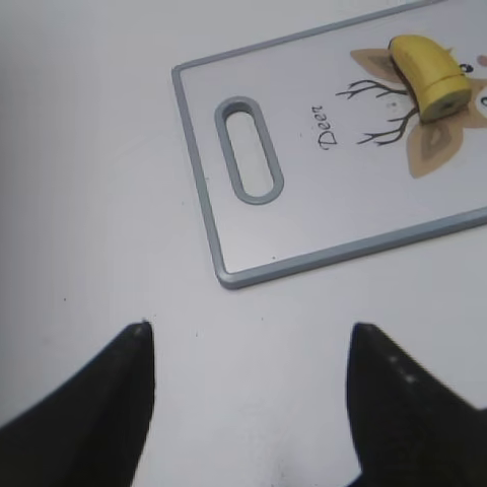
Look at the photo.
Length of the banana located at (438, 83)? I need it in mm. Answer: 69 millimeters.
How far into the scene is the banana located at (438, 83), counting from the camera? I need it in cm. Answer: 36.8 centimeters.
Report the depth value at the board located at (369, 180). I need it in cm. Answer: 36.6 centimeters.
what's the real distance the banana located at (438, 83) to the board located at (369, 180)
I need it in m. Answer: 0.087 meters.
